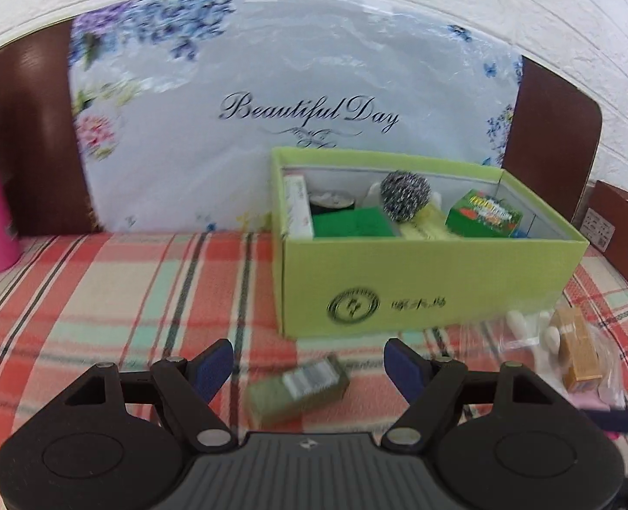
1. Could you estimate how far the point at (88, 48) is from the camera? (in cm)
Approx. 20.1 cm
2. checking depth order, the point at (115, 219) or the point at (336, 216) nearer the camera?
The point at (336, 216)
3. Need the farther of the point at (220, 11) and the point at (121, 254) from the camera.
The point at (121, 254)
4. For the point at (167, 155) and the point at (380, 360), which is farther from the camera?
The point at (167, 155)
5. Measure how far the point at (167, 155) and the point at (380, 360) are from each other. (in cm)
Approx. 26.7 cm
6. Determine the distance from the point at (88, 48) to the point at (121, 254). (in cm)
Approx. 21.6 cm
